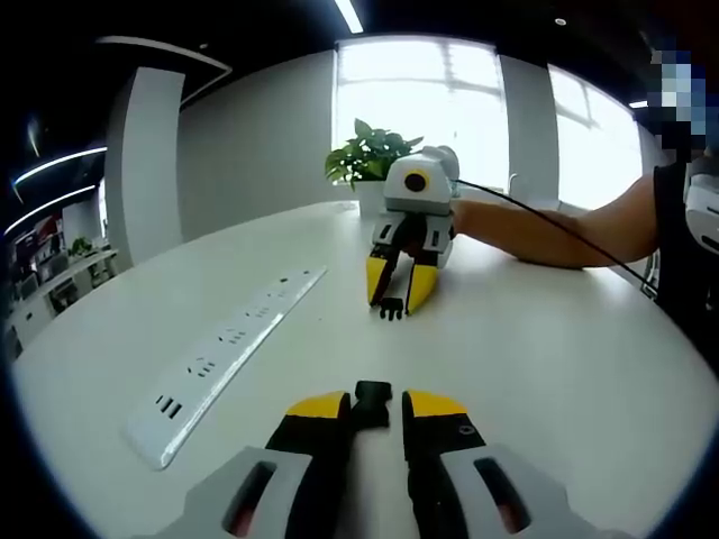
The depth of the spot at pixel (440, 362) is 6.0 inches.
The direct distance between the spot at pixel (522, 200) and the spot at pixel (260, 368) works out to 99.3 inches.
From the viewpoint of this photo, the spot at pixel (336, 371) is 5.8 inches away.
